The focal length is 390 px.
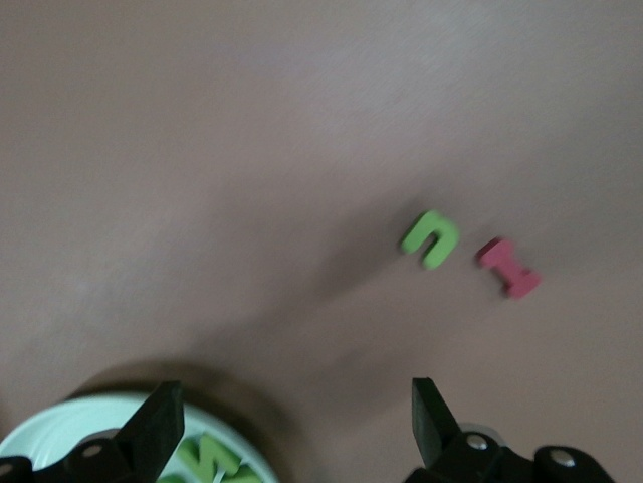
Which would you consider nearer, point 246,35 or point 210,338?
point 246,35

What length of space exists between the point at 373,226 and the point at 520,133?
87 mm

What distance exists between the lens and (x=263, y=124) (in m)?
0.200

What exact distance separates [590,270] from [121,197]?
258mm

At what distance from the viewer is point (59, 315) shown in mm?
234

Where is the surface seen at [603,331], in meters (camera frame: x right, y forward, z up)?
(0.155, 0.213, -0.049)

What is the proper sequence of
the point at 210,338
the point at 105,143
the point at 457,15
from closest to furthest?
the point at 457,15, the point at 105,143, the point at 210,338

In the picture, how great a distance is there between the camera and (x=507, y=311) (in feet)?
0.703

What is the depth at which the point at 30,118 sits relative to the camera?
207 millimetres

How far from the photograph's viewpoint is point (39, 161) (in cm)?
21.3

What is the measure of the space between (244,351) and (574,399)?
195 millimetres

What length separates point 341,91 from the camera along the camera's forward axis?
0.193m

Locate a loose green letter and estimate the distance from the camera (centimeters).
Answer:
[445,239], 20.0 centimeters

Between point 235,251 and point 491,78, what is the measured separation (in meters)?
0.158

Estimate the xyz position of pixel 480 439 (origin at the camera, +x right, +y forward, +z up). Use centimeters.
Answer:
(4.2, 10.3, -5.2)

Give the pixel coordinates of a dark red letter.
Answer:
[508,269]

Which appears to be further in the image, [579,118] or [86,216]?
[86,216]

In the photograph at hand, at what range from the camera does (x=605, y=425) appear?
0.744 feet

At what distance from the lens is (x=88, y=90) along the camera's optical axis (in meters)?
0.201
